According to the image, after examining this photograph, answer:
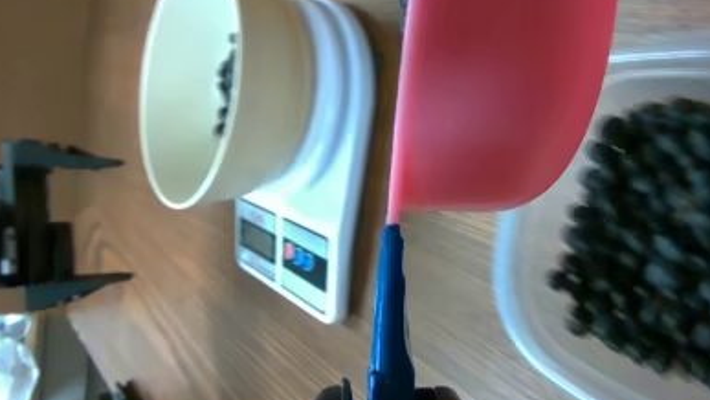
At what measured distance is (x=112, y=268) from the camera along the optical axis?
0.896 metres

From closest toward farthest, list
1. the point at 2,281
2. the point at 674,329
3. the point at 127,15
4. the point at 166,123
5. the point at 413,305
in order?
1. the point at 674,329
2. the point at 413,305
3. the point at 166,123
4. the point at 2,281
5. the point at 127,15

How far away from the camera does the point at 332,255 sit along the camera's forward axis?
1.297 ft

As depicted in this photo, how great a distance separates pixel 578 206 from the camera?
0.219 metres

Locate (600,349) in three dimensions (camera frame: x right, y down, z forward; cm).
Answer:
(8.6, 5.3, 20.3)

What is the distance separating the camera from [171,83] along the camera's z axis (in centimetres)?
46.9

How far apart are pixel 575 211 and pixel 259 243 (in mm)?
311

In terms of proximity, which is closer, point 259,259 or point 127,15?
point 259,259

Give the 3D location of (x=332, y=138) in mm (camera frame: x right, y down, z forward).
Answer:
(-13, -39, 385)

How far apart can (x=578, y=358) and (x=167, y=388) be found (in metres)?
0.603

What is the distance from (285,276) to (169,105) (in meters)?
0.160

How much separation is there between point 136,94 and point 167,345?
1.134 feet

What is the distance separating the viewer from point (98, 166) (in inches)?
20.27

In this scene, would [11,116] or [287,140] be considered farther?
[11,116]

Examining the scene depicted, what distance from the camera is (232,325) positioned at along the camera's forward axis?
56.9 centimetres

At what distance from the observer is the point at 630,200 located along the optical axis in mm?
210

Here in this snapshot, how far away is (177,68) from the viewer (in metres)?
0.467

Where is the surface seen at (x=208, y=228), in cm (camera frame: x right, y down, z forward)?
(-14.9, 2.9, 61.9)

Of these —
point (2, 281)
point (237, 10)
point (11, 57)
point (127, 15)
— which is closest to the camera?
point (237, 10)

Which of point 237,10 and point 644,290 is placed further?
point 237,10

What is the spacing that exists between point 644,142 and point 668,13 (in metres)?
0.073

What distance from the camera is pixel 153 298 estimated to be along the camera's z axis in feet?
2.460

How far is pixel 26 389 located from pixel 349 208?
6.755 ft
